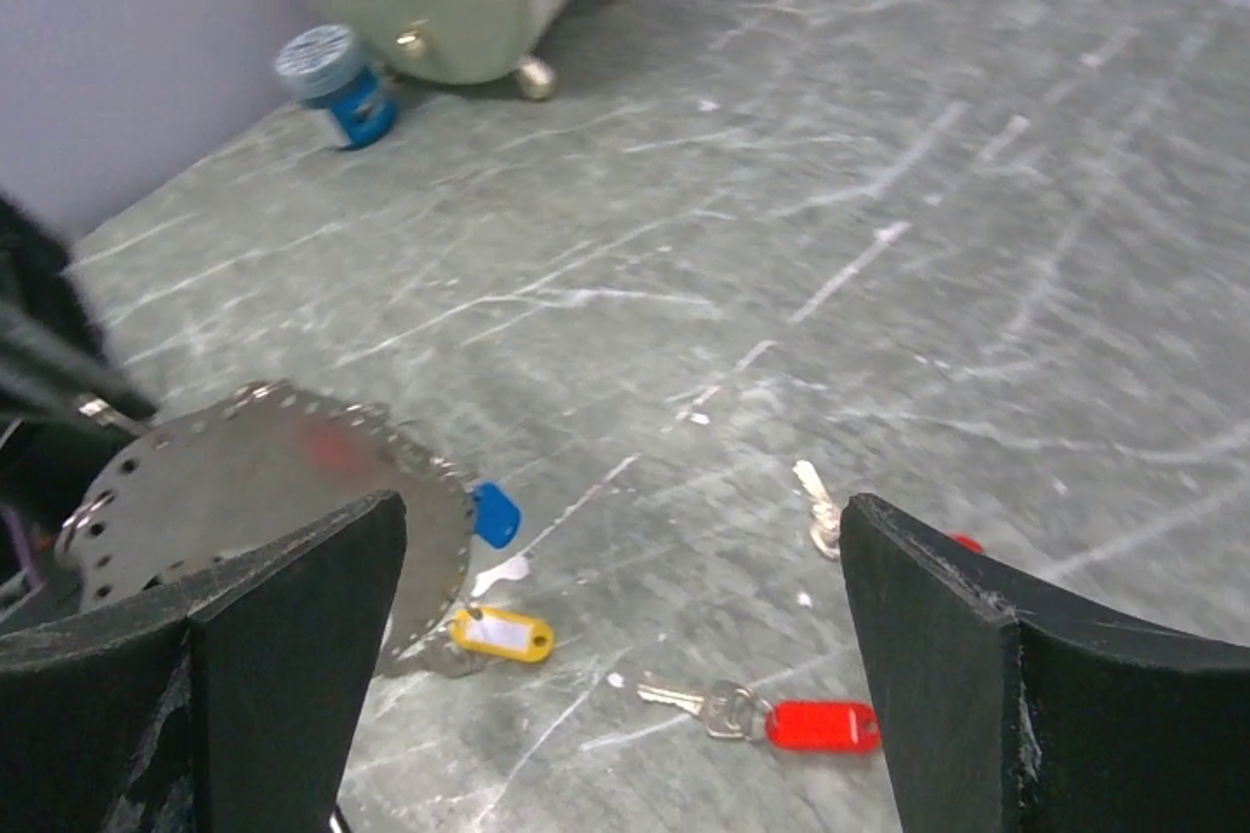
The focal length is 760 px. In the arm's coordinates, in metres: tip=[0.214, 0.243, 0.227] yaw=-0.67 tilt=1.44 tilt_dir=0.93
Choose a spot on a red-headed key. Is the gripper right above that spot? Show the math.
Red-headed key: at (808, 724)
Spot straight below the gripper: (749, 717)
Gap right in the picture ≈ 0.025 m
Gap up in the picture ≈ -0.006 m
Picture right, in the arm's axes = (cos(yaw), sin(yaw)) = (cos(-0.67), sin(-0.67)) = (0.784, -0.621)
Picture up, in the arm's axes = (-sin(yaw), cos(yaw)) = (0.621, 0.784)
Move = gap right · picture right + gap up · picture up = 0.025 · (0.784, -0.621) + (-0.006) · (0.621, 0.784) = (0.016, -0.020) m
New position = tip + move = (0.214, 0.243) + (0.016, -0.020) = (0.230, 0.223) m
Distance to move = √(0.016² + (-0.020)²) = 0.026 m
Lined up (within 0.02 m)? 0.026 ≥ 0.02, so no
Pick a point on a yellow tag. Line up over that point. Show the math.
Yellow tag: at (506, 634)
Spot straight below the gripper: (749, 717)
Gap right in the picture ≈ -0.113 m
Gap up in the picture ≈ 0.039 m
Picture right, in the arm's axes = (cos(yaw), sin(yaw)) = (cos(-0.67), sin(-0.67)) = (0.784, -0.621)
Picture up, in the arm's axes = (-sin(yaw), cos(yaw)) = (0.621, 0.784)
Move = gap right · picture right + gap up · picture up = -0.113 · (0.784, -0.621) + 0.039 · (0.621, 0.784) = (-0.064, 0.101) m
New position = tip + move = (0.214, 0.243) + (-0.064, 0.101) = (0.150, 0.344) m
Distance to move = √((-0.064)² + 0.101²) = 0.120 m
Already lined up (within 0.02 m)? 0.120 ≥ 0.02, so no
